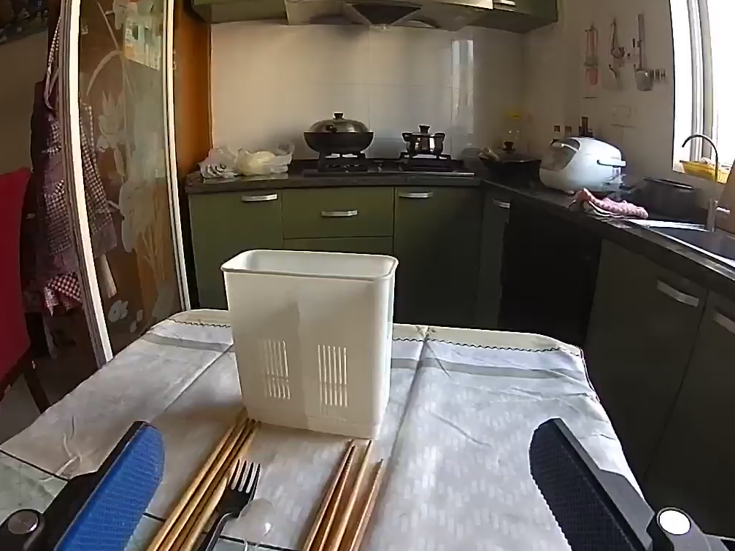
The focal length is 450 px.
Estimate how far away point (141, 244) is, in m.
1.350
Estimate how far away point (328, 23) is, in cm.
201.8
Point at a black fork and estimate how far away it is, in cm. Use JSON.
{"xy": [244, 473], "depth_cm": 35.5}
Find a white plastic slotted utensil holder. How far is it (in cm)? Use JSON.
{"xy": [309, 314], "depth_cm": 36.2}
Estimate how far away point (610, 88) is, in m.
1.538
